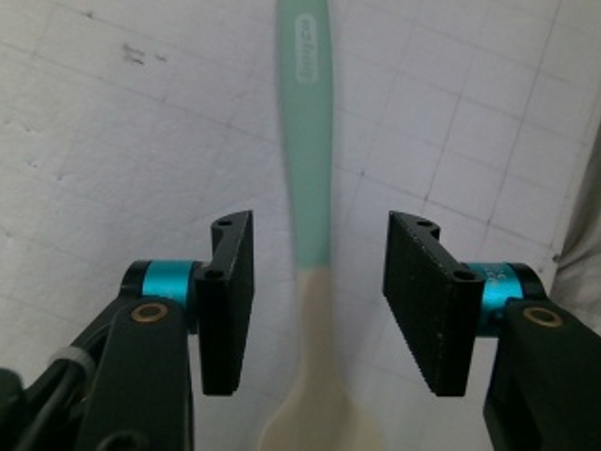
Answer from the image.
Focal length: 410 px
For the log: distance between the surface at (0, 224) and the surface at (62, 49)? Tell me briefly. Around 64 mm.
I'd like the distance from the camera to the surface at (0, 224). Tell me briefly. The surface at (0, 224) sits about 131 mm away.
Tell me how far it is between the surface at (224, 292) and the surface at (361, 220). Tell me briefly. The distance is about 79 mm.
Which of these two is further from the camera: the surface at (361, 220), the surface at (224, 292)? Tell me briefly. Farther: the surface at (361, 220)
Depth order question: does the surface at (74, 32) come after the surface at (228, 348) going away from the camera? yes
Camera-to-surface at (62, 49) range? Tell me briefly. About 137 mm.
